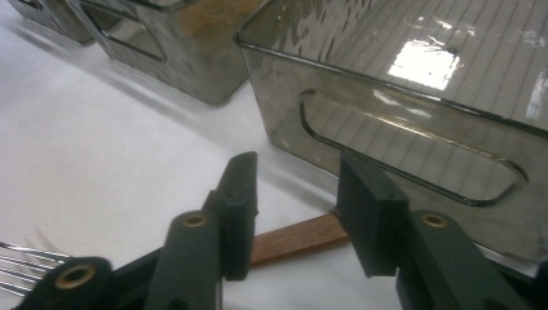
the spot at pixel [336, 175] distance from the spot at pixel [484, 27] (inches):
7
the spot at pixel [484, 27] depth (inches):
8
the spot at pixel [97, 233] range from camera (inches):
7
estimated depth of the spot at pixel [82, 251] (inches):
6
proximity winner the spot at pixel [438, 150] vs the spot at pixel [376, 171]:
spot at pixel [376, 171]
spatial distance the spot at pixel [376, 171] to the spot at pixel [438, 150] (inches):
4
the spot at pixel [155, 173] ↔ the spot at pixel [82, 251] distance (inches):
2
